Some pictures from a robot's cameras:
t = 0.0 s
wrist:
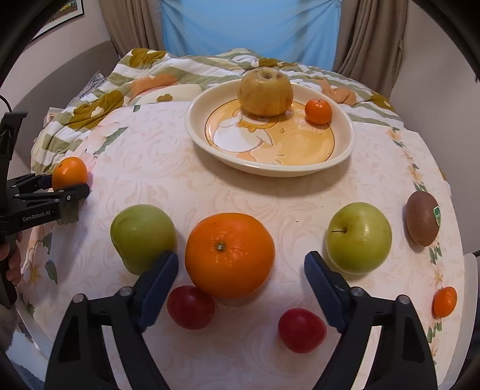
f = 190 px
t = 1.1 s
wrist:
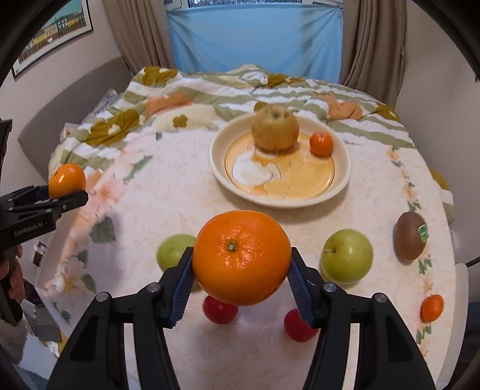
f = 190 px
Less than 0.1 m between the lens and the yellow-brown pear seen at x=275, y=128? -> No
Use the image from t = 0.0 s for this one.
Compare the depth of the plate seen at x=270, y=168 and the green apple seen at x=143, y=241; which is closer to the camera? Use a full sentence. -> From the camera's viewpoint, the closer of the plate seen at x=270, y=168 and the green apple seen at x=143, y=241 is the green apple.
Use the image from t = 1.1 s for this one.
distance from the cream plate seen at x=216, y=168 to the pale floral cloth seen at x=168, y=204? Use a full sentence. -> The distance of the cream plate seen at x=216, y=168 from the pale floral cloth seen at x=168, y=204 is about 0.084 m.
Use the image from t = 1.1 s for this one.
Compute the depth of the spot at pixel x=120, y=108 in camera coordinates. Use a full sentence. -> The camera depth at the spot at pixel x=120, y=108 is 0.792 m.
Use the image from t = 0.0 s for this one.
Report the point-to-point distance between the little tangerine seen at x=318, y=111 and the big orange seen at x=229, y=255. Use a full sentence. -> The little tangerine seen at x=318, y=111 and the big orange seen at x=229, y=255 sit about 0.204 m from each other.
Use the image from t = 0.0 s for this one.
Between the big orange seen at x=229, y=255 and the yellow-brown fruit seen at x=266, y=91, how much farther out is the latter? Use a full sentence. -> Seen from the camera, the yellow-brown fruit seen at x=266, y=91 lies further off than the big orange seen at x=229, y=255 by about 0.084 m.
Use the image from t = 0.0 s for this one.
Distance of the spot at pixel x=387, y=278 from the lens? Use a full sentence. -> Measured from the camera, the spot at pixel x=387, y=278 is 0.121 m away.
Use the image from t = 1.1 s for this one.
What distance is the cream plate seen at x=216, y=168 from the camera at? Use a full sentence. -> The depth of the cream plate seen at x=216, y=168 is 0.226 m.
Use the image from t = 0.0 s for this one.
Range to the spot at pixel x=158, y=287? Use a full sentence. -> The estimated depth of the spot at pixel x=158, y=287 from the camera is 0.079 m.
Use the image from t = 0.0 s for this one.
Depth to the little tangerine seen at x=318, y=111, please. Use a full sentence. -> The little tangerine seen at x=318, y=111 appears at a camera distance of 0.197 m.
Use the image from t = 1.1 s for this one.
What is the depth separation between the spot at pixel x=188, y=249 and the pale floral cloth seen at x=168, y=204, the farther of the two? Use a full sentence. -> The depth of the pale floral cloth seen at x=168, y=204 exceeds that of the spot at pixel x=188, y=249 by 0.136 m.
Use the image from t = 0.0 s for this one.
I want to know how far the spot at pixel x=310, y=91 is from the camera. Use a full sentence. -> The image puts the spot at pixel x=310, y=91 at a depth of 0.223 m.
